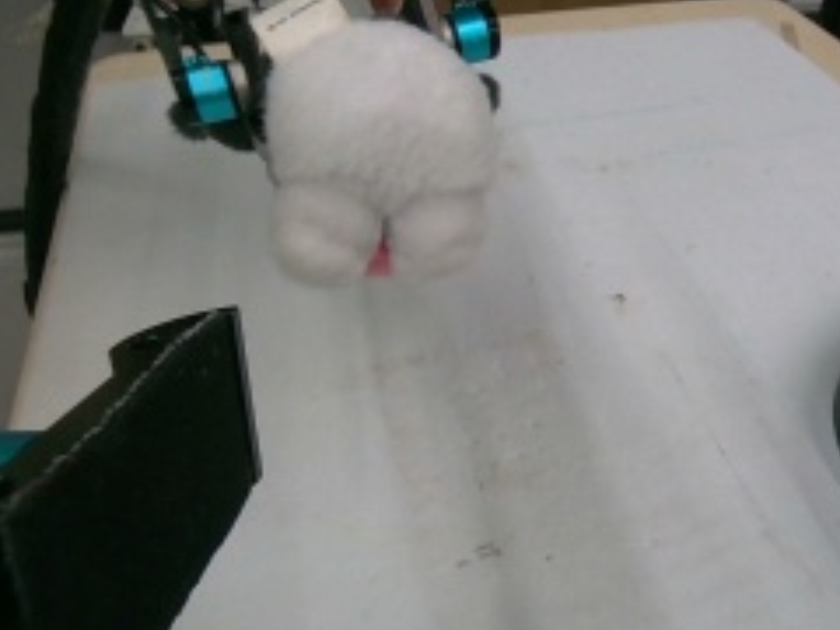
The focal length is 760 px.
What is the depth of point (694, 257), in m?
0.39
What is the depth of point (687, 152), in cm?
46.6
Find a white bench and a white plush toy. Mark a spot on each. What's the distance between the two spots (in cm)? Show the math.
White bench: pixel (628, 320), depth ≈ 35.2 cm
White plush toy: pixel (379, 148), depth ≈ 14.0 cm
Offset in the image plane ≈ 8.1 cm
Depth offset = 35.2 - 14.0 = 21.2 cm
Straight-line distance = √(offset in the image plane² + depth offset²) = √(8.1² + 21.2²) = 22.7 cm
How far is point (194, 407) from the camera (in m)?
0.08
